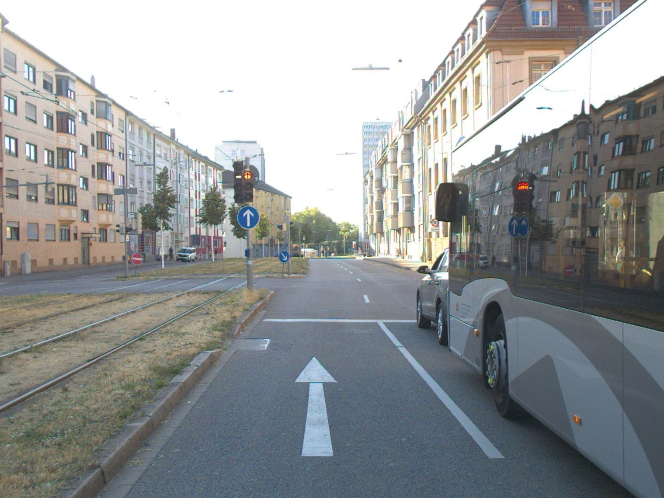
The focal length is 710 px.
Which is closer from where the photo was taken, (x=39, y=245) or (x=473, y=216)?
(x=473, y=216)

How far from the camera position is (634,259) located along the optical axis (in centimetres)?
760

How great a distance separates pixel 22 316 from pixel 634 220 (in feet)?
45.5

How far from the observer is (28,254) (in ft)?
164

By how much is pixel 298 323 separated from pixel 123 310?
5.71 m

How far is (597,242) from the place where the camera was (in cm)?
438

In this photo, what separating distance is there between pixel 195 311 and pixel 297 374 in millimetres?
8613

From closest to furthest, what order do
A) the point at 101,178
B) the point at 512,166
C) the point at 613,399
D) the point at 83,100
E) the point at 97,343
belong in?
1. the point at 613,399
2. the point at 512,166
3. the point at 97,343
4. the point at 83,100
5. the point at 101,178

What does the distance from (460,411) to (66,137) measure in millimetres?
55724

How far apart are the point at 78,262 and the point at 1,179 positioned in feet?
53.2

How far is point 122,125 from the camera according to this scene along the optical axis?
74717 millimetres

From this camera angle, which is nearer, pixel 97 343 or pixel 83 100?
pixel 97 343

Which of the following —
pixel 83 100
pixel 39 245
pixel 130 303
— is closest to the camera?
pixel 130 303

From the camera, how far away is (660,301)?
357cm

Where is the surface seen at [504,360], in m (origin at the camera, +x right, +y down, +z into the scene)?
(1.60, 0.99, 6.54)

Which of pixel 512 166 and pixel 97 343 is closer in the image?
pixel 512 166

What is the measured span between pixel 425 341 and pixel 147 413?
21.4ft

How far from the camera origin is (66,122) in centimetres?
5729

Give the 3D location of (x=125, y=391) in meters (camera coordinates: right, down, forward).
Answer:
(-2.07, 1.37, 7.09)

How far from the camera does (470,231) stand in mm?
7745

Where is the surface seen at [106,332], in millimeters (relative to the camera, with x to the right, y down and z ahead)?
(-4283, 1503, 13377)

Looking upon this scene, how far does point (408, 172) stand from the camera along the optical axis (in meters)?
65.5

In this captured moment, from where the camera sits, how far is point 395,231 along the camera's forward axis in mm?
78369
